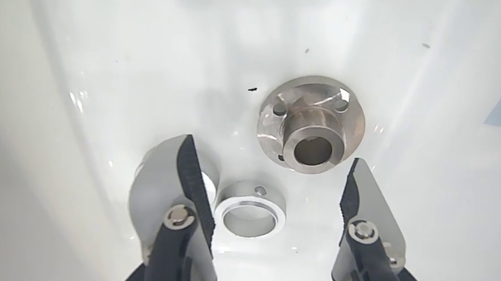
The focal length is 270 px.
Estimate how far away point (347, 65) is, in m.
0.127
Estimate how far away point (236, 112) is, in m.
0.143
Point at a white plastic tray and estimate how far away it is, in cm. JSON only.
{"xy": [89, 31], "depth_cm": 11.6}
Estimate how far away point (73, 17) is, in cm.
11.3
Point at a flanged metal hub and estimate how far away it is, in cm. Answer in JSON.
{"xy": [311, 124], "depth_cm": 12.3}
